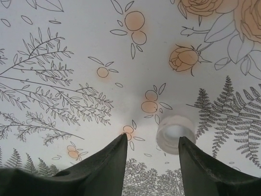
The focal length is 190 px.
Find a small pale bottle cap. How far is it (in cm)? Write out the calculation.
Pixel: (175, 133)
Edge pixels: (156, 139), (193, 130)
Span in pixels = √((193 - 156)² + (139 - 130)²) = 38 px
Physical span ≈ 3.2 cm
Depth = focal length · physical span / span in pixels = 190 · 3.2 / 38 = 16.0 cm
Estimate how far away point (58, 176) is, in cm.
7.0
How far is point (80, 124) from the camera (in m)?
0.164
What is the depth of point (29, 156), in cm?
19.4
